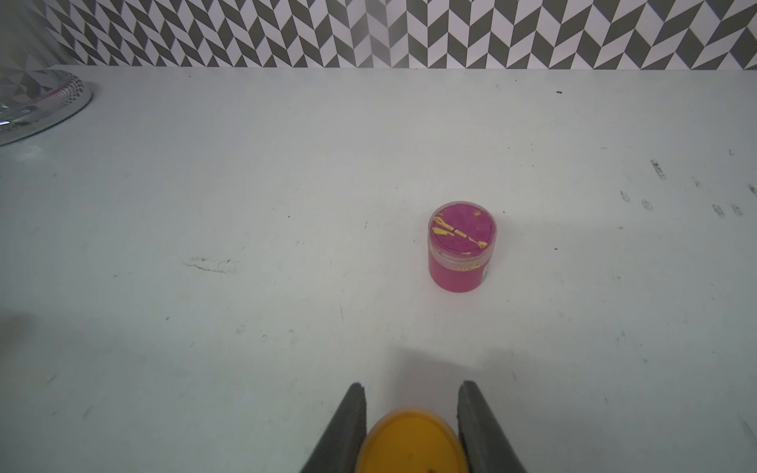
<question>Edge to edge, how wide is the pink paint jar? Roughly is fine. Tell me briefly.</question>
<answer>The breadth of the pink paint jar is about 3 centimetres.</answer>
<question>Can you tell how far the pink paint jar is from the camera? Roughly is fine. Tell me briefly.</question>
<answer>In camera coordinates, the pink paint jar has a depth of 14 centimetres.</answer>
